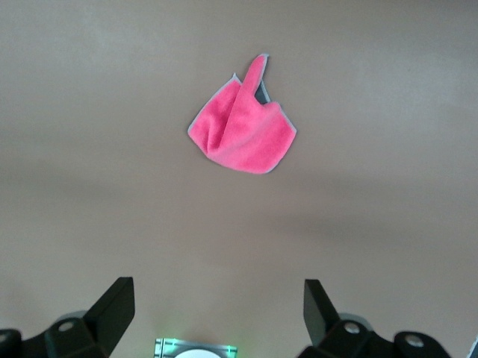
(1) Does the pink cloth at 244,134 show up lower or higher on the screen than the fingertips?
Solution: higher
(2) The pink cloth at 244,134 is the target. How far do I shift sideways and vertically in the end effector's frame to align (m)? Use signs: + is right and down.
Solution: [0.02, -0.10]
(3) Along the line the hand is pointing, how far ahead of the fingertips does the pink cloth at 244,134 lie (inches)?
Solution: 14
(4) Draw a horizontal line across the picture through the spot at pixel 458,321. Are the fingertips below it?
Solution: no
